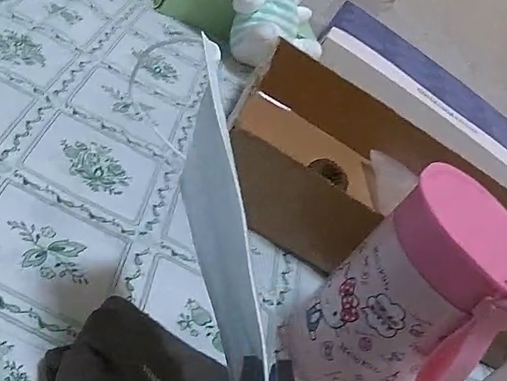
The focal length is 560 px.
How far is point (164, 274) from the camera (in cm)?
32.3
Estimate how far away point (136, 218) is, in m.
0.341
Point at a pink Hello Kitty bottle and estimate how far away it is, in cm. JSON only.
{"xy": [413, 308], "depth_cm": 28.2}
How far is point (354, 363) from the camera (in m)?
0.311
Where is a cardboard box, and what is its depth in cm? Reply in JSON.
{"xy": [363, 49], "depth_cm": 65.7}
